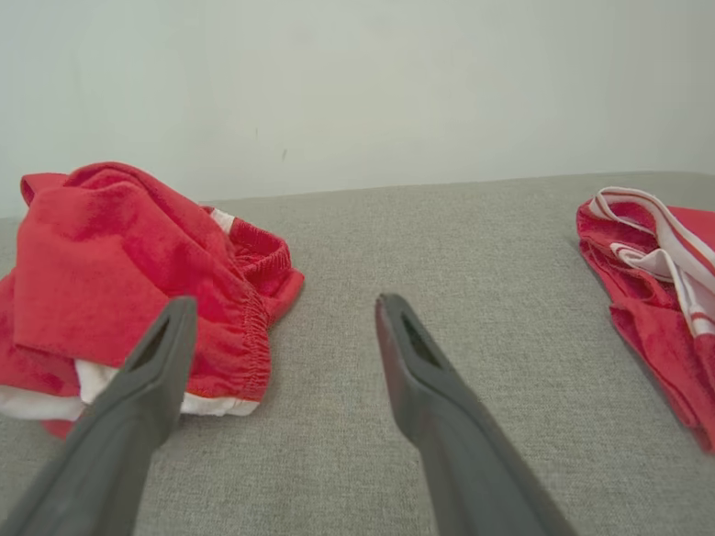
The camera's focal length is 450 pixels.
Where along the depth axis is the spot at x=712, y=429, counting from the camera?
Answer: 19.8 centimeters
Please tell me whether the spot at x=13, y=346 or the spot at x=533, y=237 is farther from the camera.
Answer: The spot at x=533, y=237
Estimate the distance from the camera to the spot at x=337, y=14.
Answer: 54.6 centimeters
